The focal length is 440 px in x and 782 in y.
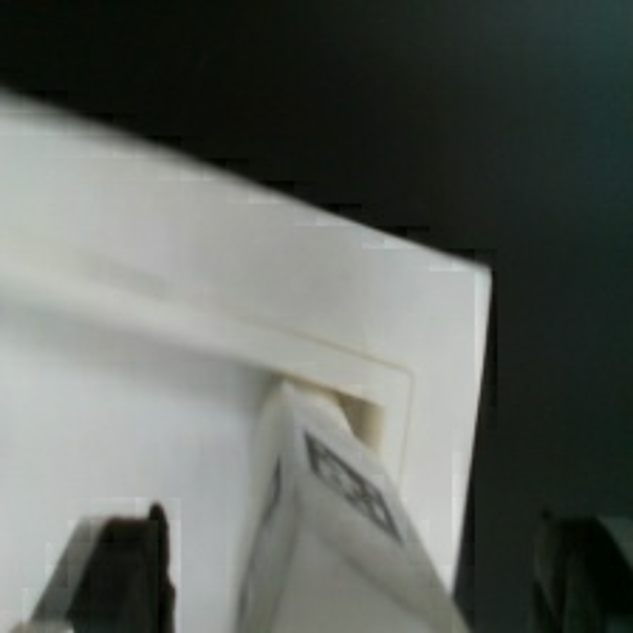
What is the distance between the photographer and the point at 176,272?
3.98 inches

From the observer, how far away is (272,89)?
0.14 meters

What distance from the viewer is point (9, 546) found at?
12.2 centimetres

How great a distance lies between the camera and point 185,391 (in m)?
0.12

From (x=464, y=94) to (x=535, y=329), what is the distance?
5.2cm

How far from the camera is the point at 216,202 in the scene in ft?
0.33

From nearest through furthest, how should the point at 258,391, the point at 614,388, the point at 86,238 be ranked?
the point at 86,238
the point at 258,391
the point at 614,388

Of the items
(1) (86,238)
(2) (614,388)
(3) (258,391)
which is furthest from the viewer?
(2) (614,388)

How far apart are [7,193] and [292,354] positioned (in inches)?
2.94

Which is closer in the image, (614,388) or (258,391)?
(258,391)

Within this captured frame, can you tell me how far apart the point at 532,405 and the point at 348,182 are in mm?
79

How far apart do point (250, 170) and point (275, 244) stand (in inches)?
1.61

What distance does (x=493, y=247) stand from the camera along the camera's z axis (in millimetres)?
149

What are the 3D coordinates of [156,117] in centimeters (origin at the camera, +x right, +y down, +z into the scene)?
(-4.9, -3.3, 13.4)

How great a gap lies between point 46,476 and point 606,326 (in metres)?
0.18

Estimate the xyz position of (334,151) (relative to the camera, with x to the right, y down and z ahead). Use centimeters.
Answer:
(0.4, -2.8, 14.1)

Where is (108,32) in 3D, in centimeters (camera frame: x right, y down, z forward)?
(-6.2, -4.6, 13.1)

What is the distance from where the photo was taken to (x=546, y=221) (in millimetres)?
150

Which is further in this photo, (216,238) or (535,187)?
(535,187)

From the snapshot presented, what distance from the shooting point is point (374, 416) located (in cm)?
11.1

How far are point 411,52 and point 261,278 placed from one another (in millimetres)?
69

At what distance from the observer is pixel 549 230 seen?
0.493 ft
